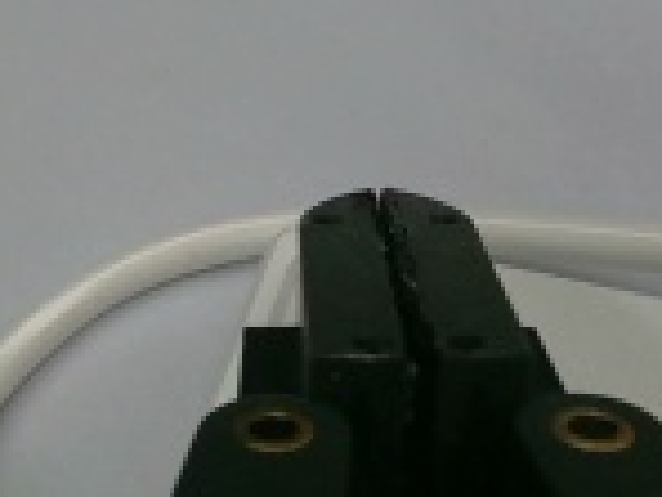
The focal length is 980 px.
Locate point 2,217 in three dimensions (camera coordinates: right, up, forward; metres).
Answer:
(-0.057, 0.005, 0.165)

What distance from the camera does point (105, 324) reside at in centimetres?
15.1

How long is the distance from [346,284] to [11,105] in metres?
0.116

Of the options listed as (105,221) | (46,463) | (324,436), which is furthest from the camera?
(105,221)

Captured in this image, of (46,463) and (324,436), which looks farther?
(46,463)

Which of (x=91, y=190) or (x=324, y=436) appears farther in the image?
(x=91, y=190)

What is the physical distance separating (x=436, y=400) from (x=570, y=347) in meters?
0.031

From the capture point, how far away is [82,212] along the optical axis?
0.165 meters

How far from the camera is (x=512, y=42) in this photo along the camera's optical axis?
0.182m

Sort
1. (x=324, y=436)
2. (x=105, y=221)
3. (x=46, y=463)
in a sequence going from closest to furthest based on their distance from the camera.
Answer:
(x=324, y=436)
(x=46, y=463)
(x=105, y=221)

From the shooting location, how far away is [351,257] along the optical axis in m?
0.091

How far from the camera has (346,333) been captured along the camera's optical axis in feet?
0.260

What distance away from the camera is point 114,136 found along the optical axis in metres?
0.174

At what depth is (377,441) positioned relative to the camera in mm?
77

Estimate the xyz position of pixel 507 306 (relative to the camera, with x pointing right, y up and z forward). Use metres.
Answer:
(0.015, -0.005, 0.082)

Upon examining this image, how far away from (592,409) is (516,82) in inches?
4.44

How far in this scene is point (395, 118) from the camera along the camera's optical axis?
17.3 cm

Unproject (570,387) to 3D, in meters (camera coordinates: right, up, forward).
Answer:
(0.025, -0.014, 0.103)

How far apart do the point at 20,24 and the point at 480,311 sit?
0.144m

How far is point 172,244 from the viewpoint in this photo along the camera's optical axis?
0.507ft

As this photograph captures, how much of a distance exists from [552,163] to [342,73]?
0.042 meters
